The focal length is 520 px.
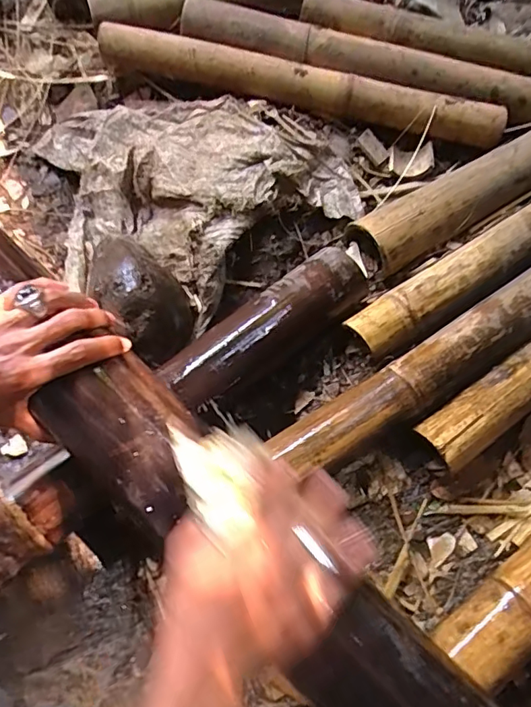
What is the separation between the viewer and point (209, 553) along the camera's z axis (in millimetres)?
348

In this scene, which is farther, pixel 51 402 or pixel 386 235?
pixel 386 235

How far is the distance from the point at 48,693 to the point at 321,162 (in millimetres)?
663

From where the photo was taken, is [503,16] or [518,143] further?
[503,16]

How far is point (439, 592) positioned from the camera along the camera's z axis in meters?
0.564

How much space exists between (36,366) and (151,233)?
33.7 cm

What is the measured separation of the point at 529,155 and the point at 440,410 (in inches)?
14.86

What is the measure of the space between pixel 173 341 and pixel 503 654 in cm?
46.1

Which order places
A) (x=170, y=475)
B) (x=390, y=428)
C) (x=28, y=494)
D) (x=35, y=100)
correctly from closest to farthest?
1. (x=170, y=475)
2. (x=28, y=494)
3. (x=390, y=428)
4. (x=35, y=100)

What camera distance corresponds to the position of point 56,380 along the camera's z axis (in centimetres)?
42.0

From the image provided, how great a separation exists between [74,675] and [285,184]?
57.2cm

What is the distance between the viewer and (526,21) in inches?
32.52

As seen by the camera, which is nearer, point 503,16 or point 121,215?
point 121,215

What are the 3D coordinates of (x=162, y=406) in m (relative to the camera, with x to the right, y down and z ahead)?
(-0.085, 0.043, 0.427)

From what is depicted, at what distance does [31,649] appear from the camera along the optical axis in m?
0.497

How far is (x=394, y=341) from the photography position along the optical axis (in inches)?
23.39

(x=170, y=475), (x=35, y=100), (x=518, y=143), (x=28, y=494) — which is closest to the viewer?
(x=170, y=475)

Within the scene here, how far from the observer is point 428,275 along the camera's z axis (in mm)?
619

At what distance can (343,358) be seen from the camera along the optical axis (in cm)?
62.9

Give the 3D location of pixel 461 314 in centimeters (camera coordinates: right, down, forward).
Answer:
(23.5, -4.7, 62.1)

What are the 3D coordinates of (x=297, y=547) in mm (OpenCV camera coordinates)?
(23, 137, 366)

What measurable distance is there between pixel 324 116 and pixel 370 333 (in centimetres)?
34.8

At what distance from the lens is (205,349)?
1.828ft
